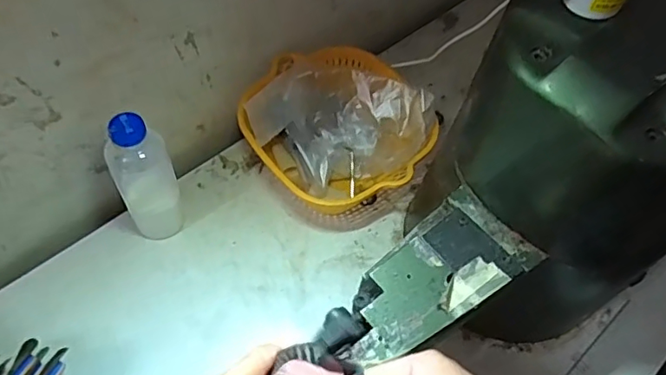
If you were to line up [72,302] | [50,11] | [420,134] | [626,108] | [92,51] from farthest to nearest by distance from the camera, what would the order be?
[420,134] > [72,302] > [92,51] > [50,11] > [626,108]

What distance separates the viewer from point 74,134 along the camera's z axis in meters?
0.523

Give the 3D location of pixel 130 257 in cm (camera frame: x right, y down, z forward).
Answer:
(-22.3, 7.7, 58.8)

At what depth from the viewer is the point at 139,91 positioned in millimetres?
539

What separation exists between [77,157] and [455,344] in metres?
0.434

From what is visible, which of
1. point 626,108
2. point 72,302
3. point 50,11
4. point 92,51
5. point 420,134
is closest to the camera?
point 626,108

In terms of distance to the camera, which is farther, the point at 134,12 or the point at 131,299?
the point at 131,299

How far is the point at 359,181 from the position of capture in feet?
2.127

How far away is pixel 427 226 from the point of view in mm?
434

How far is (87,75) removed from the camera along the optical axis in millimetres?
489

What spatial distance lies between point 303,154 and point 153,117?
6.46 inches

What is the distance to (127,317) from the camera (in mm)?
559

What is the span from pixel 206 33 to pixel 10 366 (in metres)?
0.374

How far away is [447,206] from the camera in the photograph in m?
0.444

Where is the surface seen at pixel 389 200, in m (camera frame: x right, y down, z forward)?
(0.069, 0.016, 0.650)

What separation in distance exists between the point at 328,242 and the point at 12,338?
0.333m

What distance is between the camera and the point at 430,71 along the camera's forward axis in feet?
2.445

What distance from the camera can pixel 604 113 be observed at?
1.053 ft

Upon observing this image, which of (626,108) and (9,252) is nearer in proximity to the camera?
(626,108)

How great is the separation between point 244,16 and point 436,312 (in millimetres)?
368

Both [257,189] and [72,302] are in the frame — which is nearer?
[72,302]

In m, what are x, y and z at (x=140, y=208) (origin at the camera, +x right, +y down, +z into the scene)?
(-0.204, 0.022, 0.565)

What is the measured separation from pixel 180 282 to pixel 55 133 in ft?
0.648
